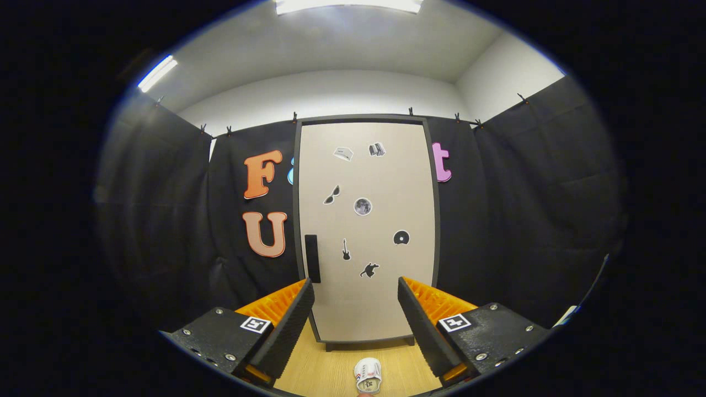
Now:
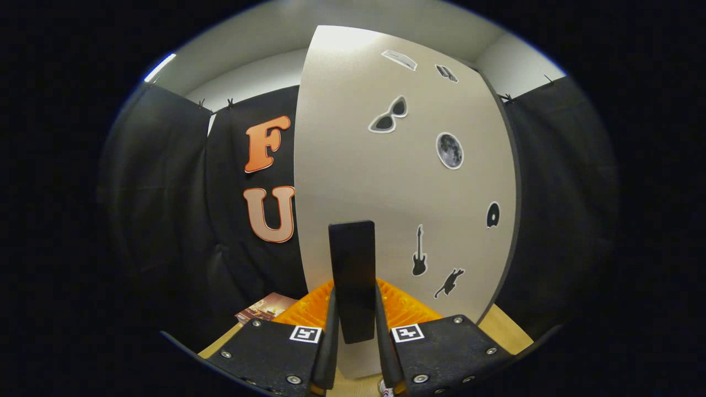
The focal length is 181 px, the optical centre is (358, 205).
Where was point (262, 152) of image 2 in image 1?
[259, 182]
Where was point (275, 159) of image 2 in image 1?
[270, 188]
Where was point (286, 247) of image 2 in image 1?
[278, 261]
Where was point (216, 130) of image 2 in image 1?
[216, 155]
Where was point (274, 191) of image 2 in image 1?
[269, 215]
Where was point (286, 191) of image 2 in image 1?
[279, 216]
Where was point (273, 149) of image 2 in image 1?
[268, 180]
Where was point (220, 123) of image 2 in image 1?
[220, 149]
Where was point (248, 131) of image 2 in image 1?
[246, 161]
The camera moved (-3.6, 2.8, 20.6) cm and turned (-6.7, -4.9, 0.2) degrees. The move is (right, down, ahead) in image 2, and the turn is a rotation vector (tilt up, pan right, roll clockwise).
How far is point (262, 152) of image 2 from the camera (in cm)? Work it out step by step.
Match in image 1: (259, 182)
Lens distortion: too large to triangulate
Estimated depth ≈ 75.3 cm
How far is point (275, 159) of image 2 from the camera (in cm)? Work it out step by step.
Match in image 1: (270, 188)
Lens distortion: too large to triangulate
Estimated depth ≈ 74.9 cm
